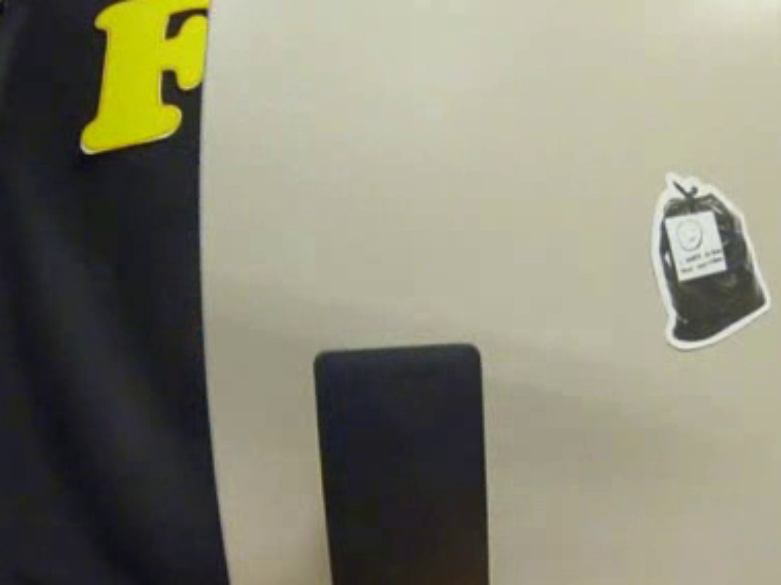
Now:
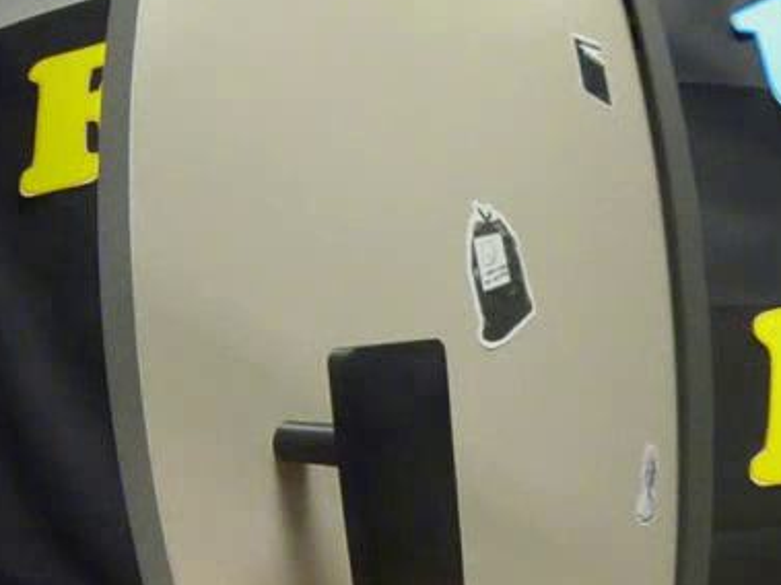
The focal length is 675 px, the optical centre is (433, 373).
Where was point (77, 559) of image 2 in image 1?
[131, 572]
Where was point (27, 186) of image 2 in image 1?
[89, 142]
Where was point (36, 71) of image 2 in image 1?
[104, 17]
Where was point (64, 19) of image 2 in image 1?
out of view
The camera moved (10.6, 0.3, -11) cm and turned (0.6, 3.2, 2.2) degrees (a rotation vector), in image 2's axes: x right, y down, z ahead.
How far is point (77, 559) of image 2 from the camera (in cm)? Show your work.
In image 1: (131, 572)
Lens distortion: too large to triangulate
Depth by eye ≈ 90.9 cm
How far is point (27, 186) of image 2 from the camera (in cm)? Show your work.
In image 1: (89, 142)
Lens distortion: too large to triangulate
Depth by eye ≈ 89.1 cm
